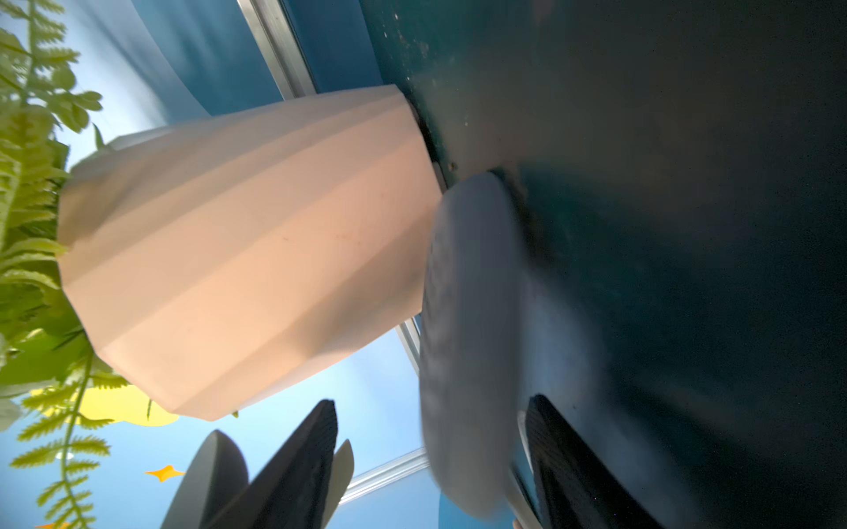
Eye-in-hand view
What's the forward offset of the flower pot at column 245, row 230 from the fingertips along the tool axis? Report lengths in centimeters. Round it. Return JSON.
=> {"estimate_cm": 7}
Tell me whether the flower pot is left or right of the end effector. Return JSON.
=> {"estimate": "left"}
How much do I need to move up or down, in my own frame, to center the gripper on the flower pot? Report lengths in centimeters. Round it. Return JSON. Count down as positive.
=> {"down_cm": -3}
